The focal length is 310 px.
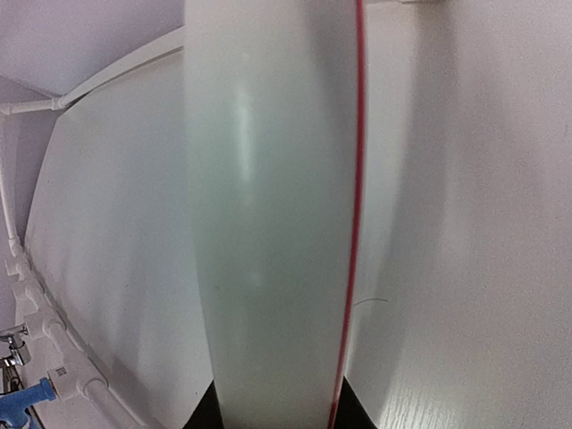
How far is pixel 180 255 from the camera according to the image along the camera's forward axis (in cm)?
24.4

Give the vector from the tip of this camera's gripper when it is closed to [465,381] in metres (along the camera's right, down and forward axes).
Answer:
(0.089, 0.031, 0.024)

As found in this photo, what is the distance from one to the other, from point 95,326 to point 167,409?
0.515ft

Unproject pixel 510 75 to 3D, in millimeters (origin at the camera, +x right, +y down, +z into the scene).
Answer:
(136, -82, 132)

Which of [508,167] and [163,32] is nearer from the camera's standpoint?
[508,167]

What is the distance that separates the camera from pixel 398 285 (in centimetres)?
14.9

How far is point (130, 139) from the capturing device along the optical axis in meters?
0.35

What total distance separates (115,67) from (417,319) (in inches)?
22.49

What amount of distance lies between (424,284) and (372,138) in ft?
0.29

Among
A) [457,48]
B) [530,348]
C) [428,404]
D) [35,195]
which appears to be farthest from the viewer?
[35,195]

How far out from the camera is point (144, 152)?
316mm

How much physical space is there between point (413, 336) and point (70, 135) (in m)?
0.69

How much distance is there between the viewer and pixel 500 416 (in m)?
0.10

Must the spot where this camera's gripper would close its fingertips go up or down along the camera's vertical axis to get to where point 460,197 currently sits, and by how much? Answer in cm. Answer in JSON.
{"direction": "up", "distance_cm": 6.1}

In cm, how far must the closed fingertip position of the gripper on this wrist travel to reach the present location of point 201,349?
14.0

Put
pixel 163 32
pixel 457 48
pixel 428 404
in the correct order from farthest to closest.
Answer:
1. pixel 163 32
2. pixel 457 48
3. pixel 428 404

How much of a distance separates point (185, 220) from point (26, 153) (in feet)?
2.41

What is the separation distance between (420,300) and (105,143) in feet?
1.43

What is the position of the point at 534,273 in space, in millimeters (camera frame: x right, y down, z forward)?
(123, 28, 111)

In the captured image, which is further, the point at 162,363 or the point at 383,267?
the point at 162,363

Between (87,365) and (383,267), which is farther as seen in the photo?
(87,365)

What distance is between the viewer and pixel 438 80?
15.8cm

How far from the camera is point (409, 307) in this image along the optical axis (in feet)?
0.47

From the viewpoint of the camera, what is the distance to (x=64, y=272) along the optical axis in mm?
392

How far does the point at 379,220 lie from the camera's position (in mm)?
163

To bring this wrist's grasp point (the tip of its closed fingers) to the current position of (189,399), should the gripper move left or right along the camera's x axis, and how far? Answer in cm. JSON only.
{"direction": "left", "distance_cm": 7.3}

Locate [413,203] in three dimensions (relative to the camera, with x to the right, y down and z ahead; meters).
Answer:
(0.071, -0.006, 0.154)
